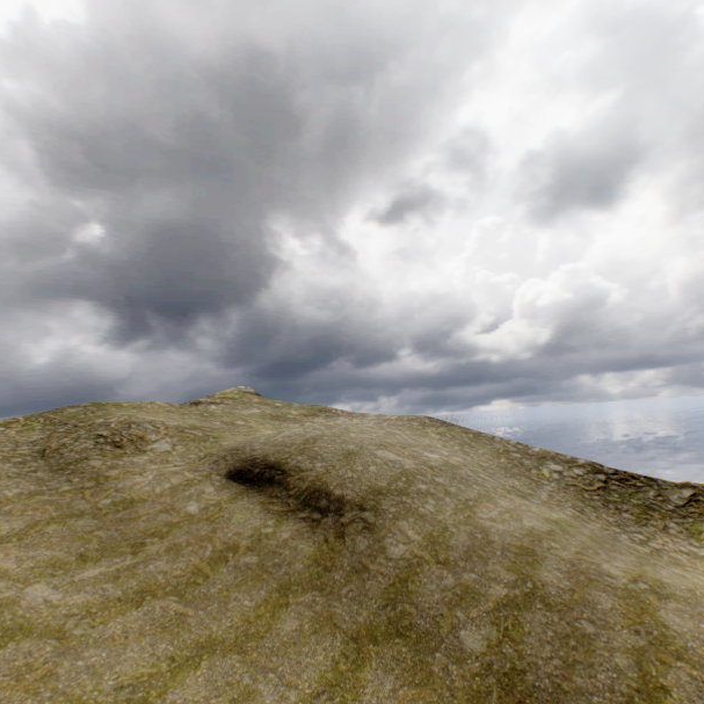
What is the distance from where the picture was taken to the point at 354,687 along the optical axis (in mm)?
8888

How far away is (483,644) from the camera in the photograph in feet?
32.2

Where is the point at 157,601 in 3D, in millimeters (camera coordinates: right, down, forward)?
(-5856, 7572, 11026)

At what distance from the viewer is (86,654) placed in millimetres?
8687

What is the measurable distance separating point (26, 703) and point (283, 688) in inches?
203

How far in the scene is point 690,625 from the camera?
1008 centimetres

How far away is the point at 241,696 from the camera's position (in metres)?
8.38

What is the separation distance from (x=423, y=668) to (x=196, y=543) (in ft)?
30.0

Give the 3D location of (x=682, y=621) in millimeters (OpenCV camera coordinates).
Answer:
(9107, 7500, 10295)

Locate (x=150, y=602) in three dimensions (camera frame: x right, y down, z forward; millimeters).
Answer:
(-6023, 7553, 10946)

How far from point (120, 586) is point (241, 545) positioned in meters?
4.02

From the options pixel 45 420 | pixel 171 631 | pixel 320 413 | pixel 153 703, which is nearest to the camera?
pixel 153 703

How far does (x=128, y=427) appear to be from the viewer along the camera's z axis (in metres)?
24.9

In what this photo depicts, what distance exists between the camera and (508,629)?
1016cm

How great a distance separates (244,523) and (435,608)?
27.3 ft

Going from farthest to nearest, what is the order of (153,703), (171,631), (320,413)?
1. (320,413)
2. (171,631)
3. (153,703)

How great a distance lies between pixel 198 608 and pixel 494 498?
14.6 m

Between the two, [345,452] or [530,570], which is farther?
[345,452]

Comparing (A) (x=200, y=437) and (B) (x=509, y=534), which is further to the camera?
(A) (x=200, y=437)

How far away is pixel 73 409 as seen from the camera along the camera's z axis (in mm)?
29617

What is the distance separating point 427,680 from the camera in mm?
9026

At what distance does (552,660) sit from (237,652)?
800 cm

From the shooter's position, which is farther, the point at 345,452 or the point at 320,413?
the point at 320,413
